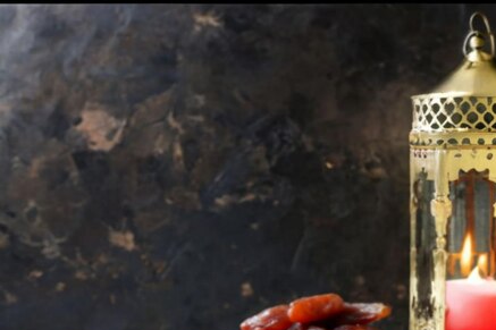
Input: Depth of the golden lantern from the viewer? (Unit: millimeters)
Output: 1178 millimeters
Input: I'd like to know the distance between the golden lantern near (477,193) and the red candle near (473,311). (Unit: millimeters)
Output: 85 millimeters
